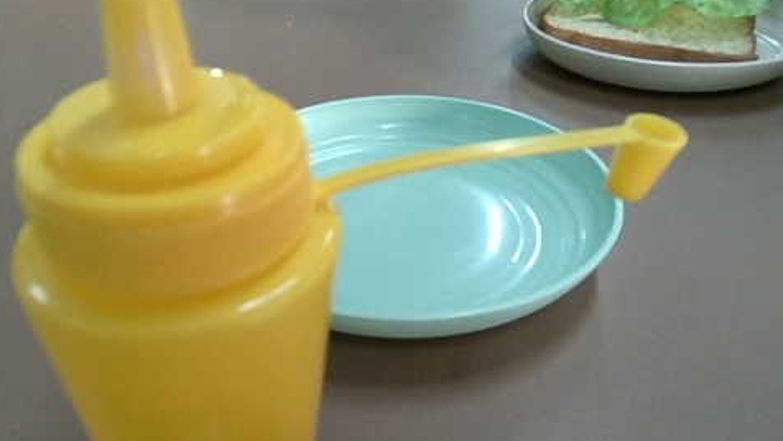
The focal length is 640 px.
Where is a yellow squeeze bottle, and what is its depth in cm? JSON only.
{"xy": [176, 246], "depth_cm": 6.9}
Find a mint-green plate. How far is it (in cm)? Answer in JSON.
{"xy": [466, 247], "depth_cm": 29.4}
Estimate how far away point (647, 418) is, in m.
0.223
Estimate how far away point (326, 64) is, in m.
0.492
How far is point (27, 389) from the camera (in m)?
0.252
